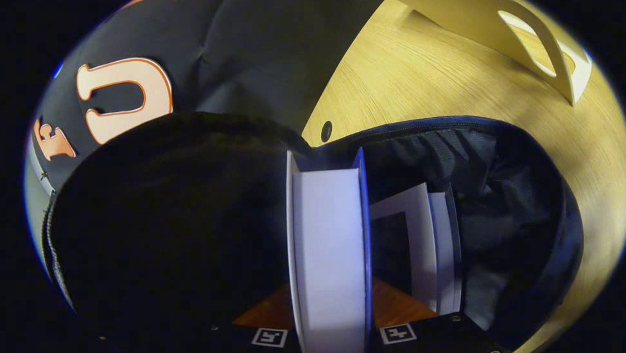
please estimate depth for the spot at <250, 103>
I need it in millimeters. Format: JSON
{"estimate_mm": 452}
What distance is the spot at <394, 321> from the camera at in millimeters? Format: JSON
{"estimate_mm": 66}
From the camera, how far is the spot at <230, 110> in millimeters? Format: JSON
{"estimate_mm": 447}
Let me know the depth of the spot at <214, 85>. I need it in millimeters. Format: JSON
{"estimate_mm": 374}
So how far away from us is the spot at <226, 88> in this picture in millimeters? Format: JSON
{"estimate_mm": 392}
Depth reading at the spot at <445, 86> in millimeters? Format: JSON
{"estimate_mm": 190}
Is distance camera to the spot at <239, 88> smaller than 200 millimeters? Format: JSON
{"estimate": false}
